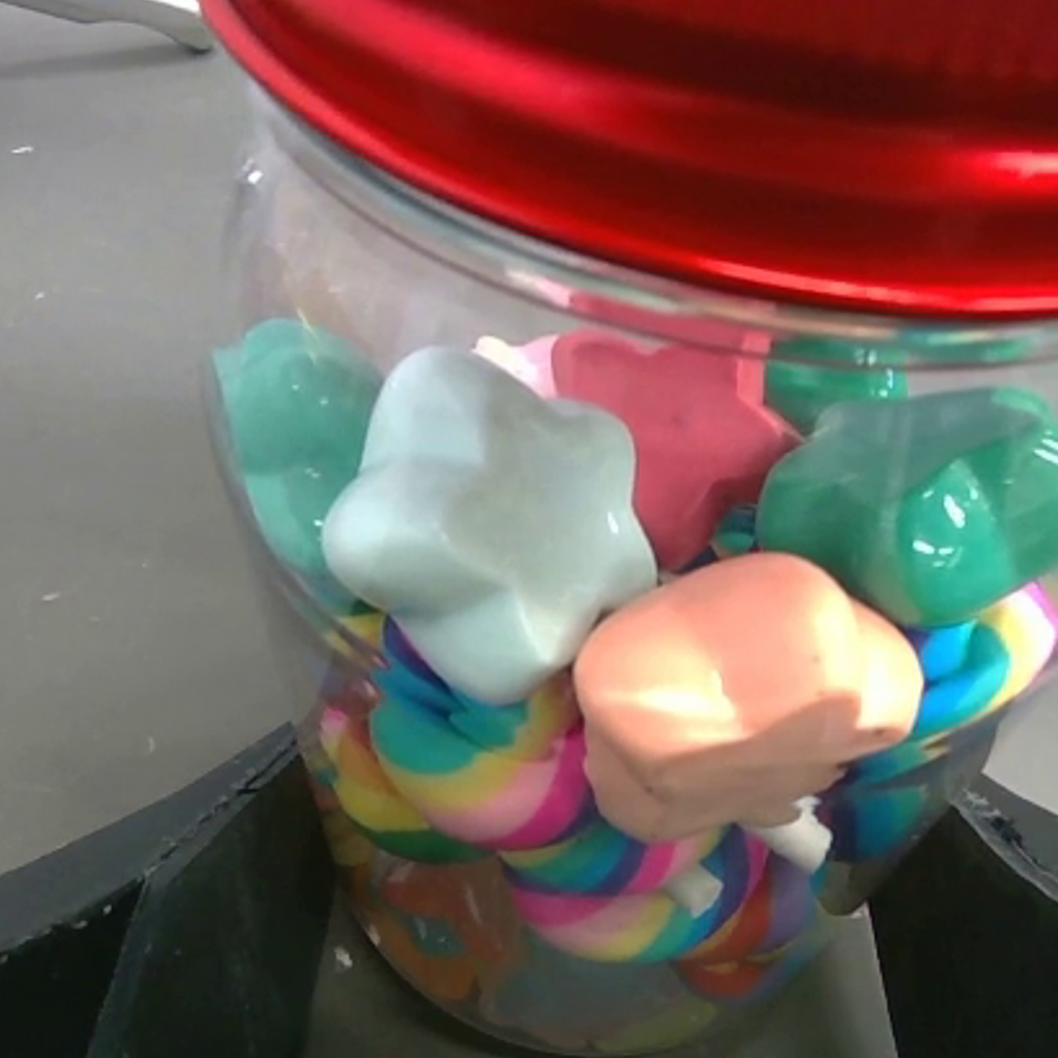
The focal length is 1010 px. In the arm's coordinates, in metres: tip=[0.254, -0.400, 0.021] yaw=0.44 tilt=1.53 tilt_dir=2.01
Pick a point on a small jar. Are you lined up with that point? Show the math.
Small jar: pixel (671, 554)
Going straight down, the gripper lands at: (593, 771)
Gap right in the image ≈ 0.001 m
Gap up in the image ≈ -0.034 m (as if seen from straight overhead; perspective puts the point's pixel above the landing spot)
Image right, in the arm's axes = (cos(yaw), sin(yaw)) = (cos(0.44), sin(0.44)) = (0.905, 0.426)
Image up, in the arm's axes = (-sin(yaw), cos(yaw)) = (-0.426, 0.905)
Move = gap right × image right + gap up × image up = 0.001 × (0.905, 0.426) + (-0.034) × (-0.426, 0.905) = (0.015, -0.030) m
Goal = tip + move = (0.254, -0.400) + (0.015, -0.030) = (0.269, -0.430) m
Length of the move = √(0.015² + (-0.030)²) = 0.034 m
Lined up (within 0.02 m)? 0.034 ≥ 0.02, so no
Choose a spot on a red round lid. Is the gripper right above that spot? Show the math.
Red round lid: pixel (873, 148)
Going straight down, the gripper lands at: (593, 771)
Gap right in the image ≈ 0.007 m
Gap up in the image ≈ -0.031 m (as if seen from straight overhead; perspective puts the point's pixel above the landing spot)
Image right, in the arm's axes = (cos(yaw), sin(yaw)) = (cos(0.44), sin(0.44)) = (0.905, 0.426)
Image up, in the arm's axes = (-sin(yaw), cos(yaw)) = (-0.426, 0.905)
Move = gap right × image right + gap up × image up = 0.007 × (0.905, 0.426) + (-0.031) × (-0.426, 0.905) = (0.020, -0.025) m
Goal = tip + move = (0.254, -0.400) + (0.020, -0.025) = (0.274, -0.425) m
Length of the move = √(0.020² + (-0.025)²) = 0.032 m
Lined up (within 0.02 m)? 0.032 ≥ 0.02, so no
